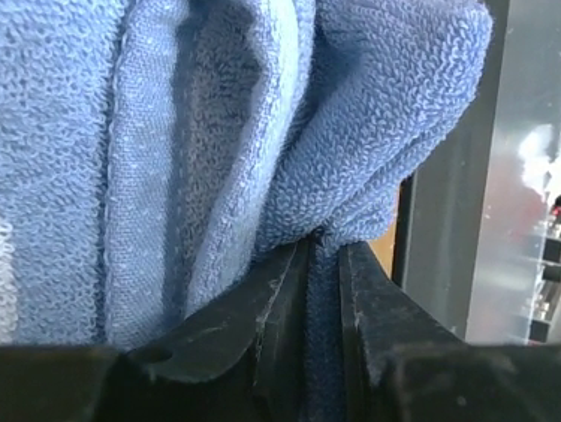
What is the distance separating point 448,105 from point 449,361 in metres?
0.084

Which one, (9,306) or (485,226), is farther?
(485,226)

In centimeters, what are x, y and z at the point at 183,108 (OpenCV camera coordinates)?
(-1.8, -1.9, 11.2)

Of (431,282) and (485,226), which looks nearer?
(431,282)

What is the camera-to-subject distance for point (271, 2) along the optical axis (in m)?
0.100

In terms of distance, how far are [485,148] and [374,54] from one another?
26.0cm

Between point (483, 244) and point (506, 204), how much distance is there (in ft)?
0.216

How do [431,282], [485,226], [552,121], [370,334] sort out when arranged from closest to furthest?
[370,334] → [431,282] → [485,226] → [552,121]

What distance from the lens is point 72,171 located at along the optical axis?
0.102m

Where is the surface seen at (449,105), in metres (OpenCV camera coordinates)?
(0.033, -0.020, 0.110)

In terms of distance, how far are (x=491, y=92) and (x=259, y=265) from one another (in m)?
0.259

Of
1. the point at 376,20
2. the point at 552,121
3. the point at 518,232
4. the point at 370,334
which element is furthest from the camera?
the point at 552,121

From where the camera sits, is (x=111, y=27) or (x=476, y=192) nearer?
(x=111, y=27)

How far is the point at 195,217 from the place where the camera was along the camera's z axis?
12.1 cm

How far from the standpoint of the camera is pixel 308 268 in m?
0.129

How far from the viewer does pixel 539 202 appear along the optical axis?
61.1 cm

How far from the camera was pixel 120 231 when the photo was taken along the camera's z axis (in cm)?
11.1

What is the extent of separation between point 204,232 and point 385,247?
12.8 centimetres

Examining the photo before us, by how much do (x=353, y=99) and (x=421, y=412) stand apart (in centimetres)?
8.7

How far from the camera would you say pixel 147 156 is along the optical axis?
4.34 inches

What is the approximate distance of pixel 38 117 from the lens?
0.094 meters

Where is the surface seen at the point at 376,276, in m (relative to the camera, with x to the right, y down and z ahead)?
(0.018, 0.012, 0.109)

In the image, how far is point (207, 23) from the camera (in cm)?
10.6
